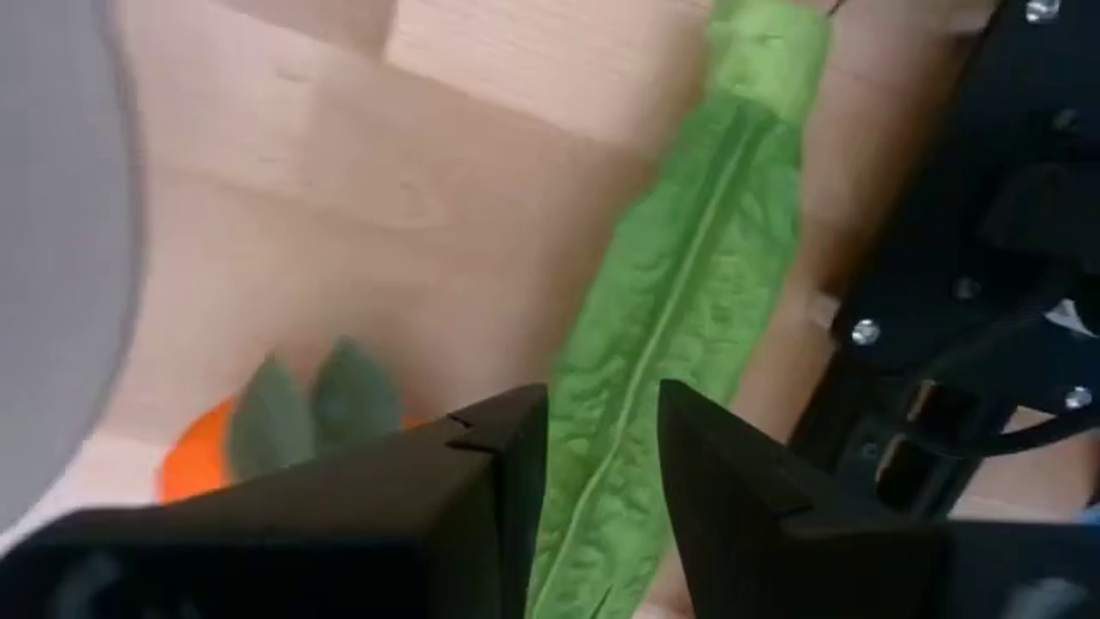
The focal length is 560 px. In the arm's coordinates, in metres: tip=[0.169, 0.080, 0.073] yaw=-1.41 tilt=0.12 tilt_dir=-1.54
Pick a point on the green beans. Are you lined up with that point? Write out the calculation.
Green beans: at (688, 327)
Going straight down, the gripper lands at: (548, 266)
Offset right in the image: about 0.036 m
Offset up in the image: about -0.006 m
Image right, in the arm's axes = (cos(yaw), sin(yaw)) = (cos(-1.41), sin(-1.41)) = (0.160, -0.987)
Image up, in the arm's axes = (-sin(yaw), cos(yaw)) = (0.987, 0.160)
Move = offset right * image right + offset up * image up = 0.036 * (0.160, -0.987) + (-0.006) * (0.987, 0.160) = (0.000, -0.036) m
New position = tip + move = (0.169, 0.080) + (0.000, -0.036) = (0.169, 0.044) m
Length of the move = sqrt(0.000^2 + (-0.036)^2) = 0.036 m
Lined up (within 0.02 m)? 0.036 >= 0.02, so no
